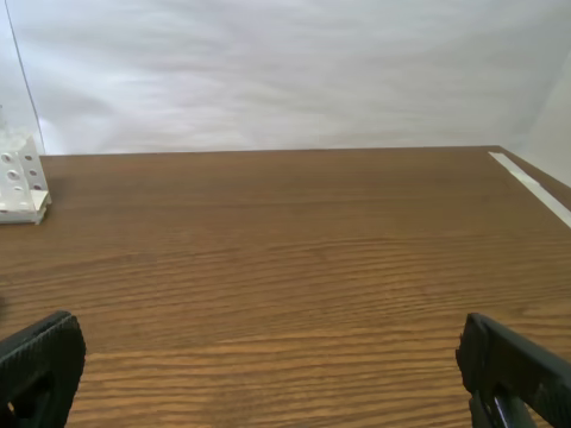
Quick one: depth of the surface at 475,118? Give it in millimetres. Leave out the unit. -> 689
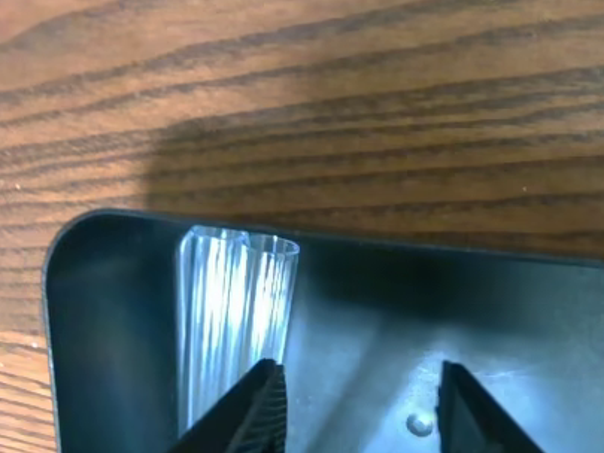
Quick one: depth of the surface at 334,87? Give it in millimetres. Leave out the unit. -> 140
